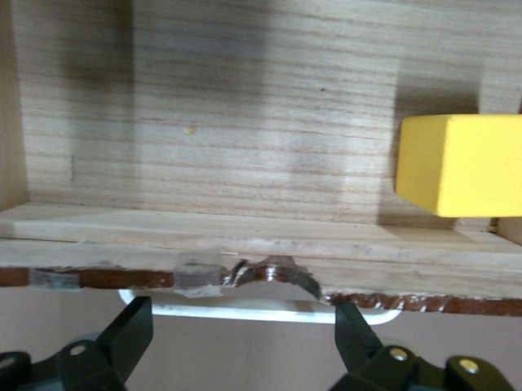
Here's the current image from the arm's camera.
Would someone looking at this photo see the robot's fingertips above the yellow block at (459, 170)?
no
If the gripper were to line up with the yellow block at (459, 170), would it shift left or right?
right
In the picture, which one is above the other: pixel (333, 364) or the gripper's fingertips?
the gripper's fingertips
